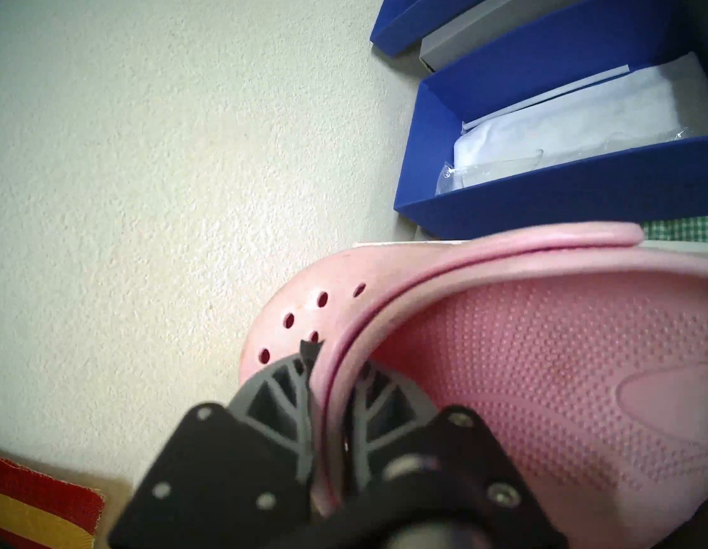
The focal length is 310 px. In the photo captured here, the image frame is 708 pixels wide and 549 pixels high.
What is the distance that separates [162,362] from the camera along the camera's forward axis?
0.230 meters

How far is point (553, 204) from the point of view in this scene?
0.704 ft

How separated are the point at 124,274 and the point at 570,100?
42.1cm

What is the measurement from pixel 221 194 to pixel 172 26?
150mm

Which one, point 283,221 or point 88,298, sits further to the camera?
point 283,221

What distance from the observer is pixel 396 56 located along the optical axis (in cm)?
36.6

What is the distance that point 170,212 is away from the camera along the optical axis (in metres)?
0.226

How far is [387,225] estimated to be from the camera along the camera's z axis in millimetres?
375

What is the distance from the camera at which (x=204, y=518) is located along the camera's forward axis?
0.154ft

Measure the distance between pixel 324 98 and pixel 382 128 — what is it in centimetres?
8.4

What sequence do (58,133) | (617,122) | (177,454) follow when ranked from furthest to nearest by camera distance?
(617,122), (58,133), (177,454)

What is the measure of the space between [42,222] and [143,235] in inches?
2.85

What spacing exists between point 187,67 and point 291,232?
169 mm

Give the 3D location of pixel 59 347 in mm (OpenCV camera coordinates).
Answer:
(-213, 54, 180)

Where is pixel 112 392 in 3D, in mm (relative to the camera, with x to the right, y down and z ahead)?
(-187, 93, 205)

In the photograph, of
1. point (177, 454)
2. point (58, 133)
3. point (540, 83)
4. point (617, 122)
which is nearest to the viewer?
point (177, 454)

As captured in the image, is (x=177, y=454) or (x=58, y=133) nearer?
(x=177, y=454)

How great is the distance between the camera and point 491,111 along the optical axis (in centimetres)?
33.0

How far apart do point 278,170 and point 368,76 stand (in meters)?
0.171

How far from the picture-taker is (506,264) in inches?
2.83

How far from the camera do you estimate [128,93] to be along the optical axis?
0.640 ft

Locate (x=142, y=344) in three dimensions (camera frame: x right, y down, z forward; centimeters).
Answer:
(-16.6, 5.6, 21.9)
